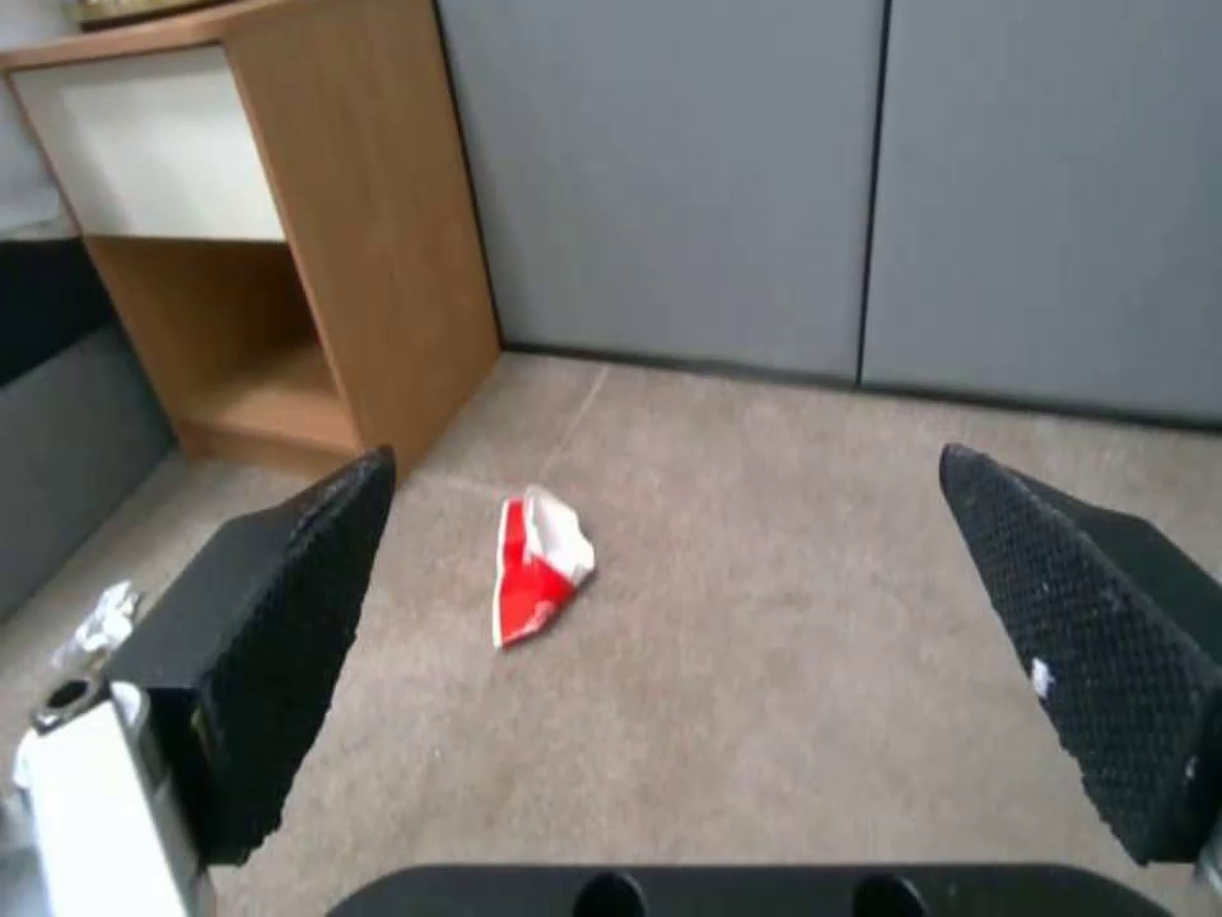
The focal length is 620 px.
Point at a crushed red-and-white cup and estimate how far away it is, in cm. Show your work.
Location: (545, 555)
Edges: (540, 628), (551, 493)
Size in pixels = sqrt((551 - 540)**2 + (628 - 493)**2) = 135 px
Physical size ~ 14.2 cm
Distance = focal length * physical size / size in pixels = 620 * 14.2 / 135 = 65.2 cm
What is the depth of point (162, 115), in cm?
65.7
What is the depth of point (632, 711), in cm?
56.7
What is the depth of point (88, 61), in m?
0.658
